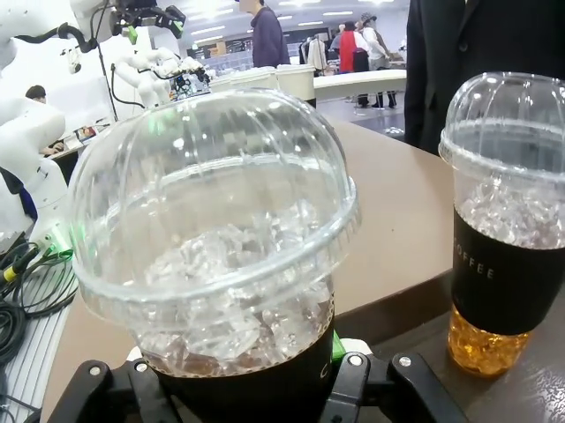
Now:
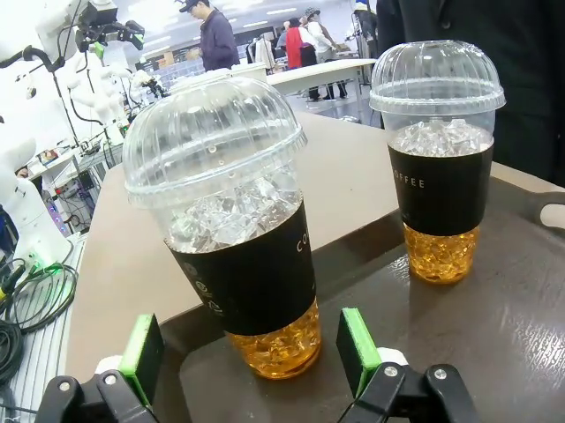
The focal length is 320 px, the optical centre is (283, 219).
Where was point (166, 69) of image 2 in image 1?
[217, 58]
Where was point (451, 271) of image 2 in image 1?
[495, 366]
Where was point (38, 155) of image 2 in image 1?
[75, 131]
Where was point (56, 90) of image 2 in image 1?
[100, 68]
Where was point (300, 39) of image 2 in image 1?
[354, 43]
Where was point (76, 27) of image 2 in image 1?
[112, 8]
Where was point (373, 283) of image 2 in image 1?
hidden
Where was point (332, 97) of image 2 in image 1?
[381, 105]
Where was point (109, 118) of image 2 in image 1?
[152, 102]
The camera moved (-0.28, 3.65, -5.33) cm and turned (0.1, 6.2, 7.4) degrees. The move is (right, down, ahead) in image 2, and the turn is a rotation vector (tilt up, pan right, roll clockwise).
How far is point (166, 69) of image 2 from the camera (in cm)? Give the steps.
In image 1: (217, 58)
Lens distortion: too large to triangulate
Depth by eye ≈ 470.6 cm
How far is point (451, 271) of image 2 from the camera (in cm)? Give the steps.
In image 1: (495, 366)
Lens distortion: too large to triangulate
Depth by eye ≈ 22.3 cm
